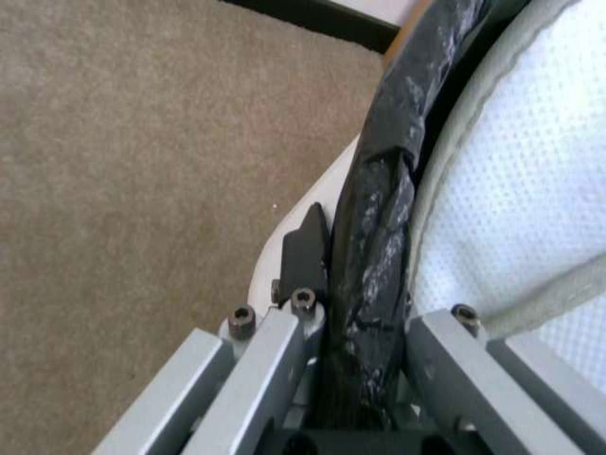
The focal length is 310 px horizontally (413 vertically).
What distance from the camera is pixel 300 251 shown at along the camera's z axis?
116mm

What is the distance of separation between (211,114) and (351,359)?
0.434 metres

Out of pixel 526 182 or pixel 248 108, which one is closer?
pixel 526 182

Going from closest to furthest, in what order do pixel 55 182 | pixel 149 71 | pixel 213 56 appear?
pixel 55 182, pixel 149 71, pixel 213 56

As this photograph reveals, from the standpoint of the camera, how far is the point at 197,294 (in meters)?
0.389

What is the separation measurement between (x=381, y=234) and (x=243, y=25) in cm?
52.7

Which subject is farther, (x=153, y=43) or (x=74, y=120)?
(x=153, y=43)

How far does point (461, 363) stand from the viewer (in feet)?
0.248

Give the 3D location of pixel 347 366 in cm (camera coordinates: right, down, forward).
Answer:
(1.2, 3.0, 8.8)

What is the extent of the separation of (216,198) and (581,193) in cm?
38.9

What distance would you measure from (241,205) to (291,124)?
0.150m

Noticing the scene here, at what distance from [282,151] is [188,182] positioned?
0.154 meters

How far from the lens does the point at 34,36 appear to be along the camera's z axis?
38.3 cm

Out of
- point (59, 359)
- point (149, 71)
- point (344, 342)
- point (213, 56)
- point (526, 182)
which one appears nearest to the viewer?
point (344, 342)

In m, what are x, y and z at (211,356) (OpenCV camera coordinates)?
(-0.025, 0.025, 0.080)

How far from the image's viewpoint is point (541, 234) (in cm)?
13.1

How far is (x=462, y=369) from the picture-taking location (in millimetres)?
74

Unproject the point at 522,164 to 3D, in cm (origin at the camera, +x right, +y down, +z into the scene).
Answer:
(8.7, -1.9, 12.3)

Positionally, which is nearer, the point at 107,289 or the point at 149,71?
the point at 107,289

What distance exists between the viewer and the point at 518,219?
130mm

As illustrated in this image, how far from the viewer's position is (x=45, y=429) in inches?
11.78

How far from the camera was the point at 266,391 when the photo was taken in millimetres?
70
